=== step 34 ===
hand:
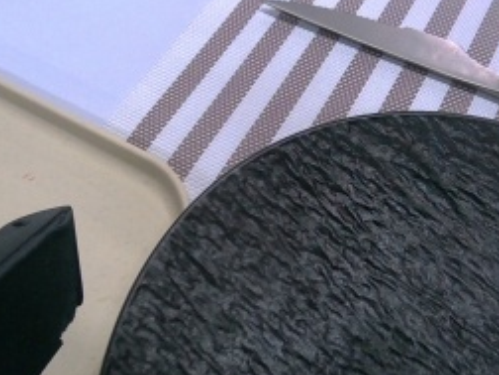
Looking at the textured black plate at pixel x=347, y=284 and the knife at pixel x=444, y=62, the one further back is the knife.
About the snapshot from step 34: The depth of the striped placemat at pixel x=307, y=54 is 0.207 m.
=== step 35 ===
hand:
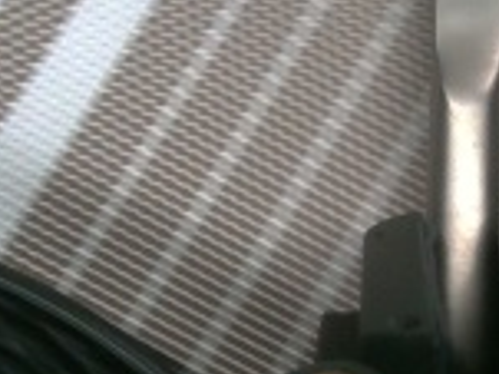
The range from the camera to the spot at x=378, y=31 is 0.126 m.
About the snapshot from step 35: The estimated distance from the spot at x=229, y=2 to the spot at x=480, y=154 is 0.056 m.
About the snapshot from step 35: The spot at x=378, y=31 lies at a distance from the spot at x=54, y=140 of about 0.058 m.
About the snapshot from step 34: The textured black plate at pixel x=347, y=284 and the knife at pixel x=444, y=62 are 0.119 m apart.
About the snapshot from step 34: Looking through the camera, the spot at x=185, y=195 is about 0.167 m away.
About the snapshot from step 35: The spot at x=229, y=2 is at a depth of 0.130 m.
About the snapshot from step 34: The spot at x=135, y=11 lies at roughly 0.227 m from the camera.
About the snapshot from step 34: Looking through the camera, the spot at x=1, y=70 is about 0.215 m away.
